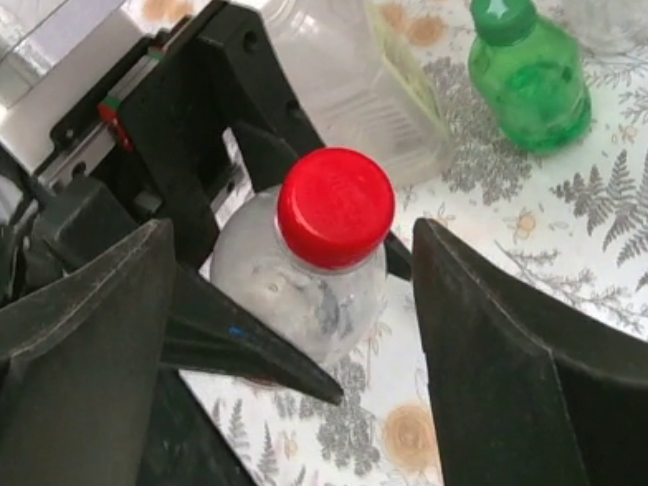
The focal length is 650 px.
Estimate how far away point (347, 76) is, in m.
0.354
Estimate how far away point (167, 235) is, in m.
0.140
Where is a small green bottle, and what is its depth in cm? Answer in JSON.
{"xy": [523, 61], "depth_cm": 35.3}
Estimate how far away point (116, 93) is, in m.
0.208
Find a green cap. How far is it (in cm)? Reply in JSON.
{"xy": [501, 7], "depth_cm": 32.7}
